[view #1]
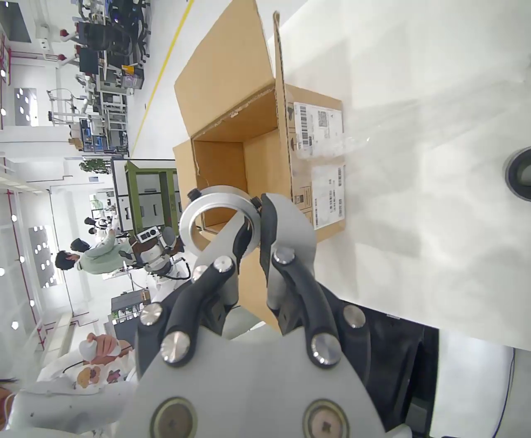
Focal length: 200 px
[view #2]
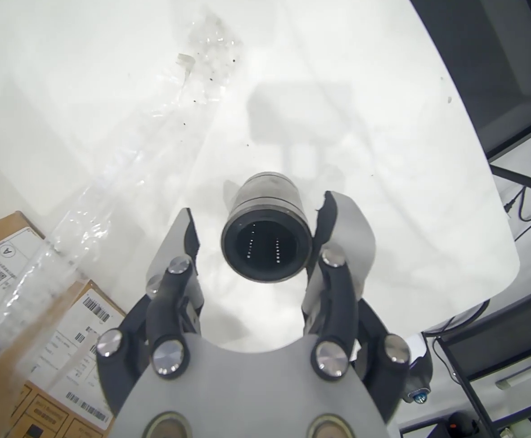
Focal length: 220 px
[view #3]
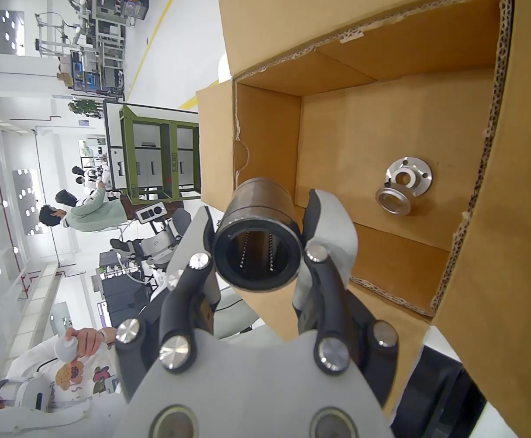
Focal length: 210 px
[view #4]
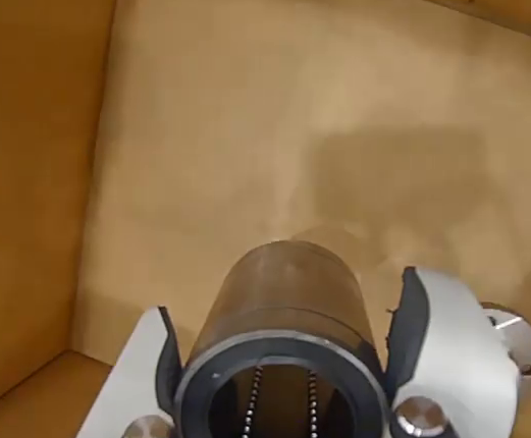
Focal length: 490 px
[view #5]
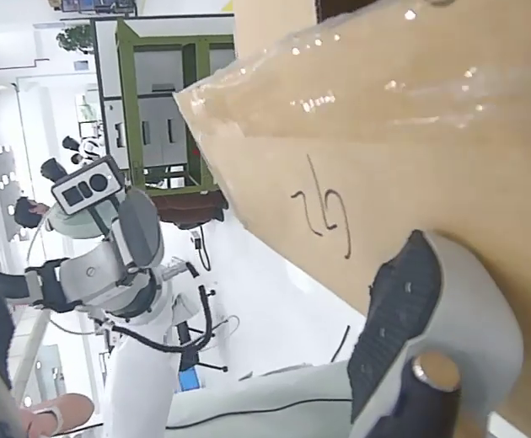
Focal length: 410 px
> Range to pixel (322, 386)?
I'd say 825 mm.
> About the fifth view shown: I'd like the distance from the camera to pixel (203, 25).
1820 mm or so.
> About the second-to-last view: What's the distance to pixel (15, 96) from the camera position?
Roughly 190 mm.
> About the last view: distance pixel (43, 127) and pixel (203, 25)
~5820 mm
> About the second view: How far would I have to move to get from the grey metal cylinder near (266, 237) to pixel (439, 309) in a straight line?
Just about 229 mm.
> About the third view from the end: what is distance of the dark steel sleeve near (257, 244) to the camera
The camera is 123 mm from the dark steel sleeve near (257, 244).
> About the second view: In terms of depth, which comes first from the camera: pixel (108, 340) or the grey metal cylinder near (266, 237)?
Going with pixel (108, 340).
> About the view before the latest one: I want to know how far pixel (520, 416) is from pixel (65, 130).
Looks like 252 mm.
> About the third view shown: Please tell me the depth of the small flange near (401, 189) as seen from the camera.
Around 282 mm.
